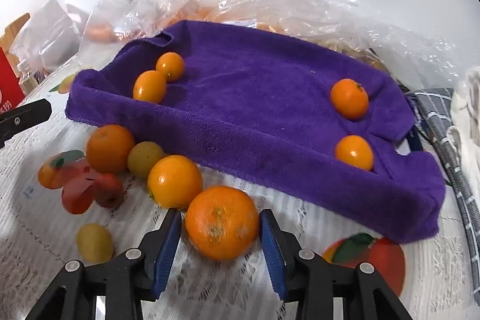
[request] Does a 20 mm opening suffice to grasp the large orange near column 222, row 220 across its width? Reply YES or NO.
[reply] NO
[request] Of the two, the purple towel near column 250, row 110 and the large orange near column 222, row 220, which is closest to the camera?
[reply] large orange
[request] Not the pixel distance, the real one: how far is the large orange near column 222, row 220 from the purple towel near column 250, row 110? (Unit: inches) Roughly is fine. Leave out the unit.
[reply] 5
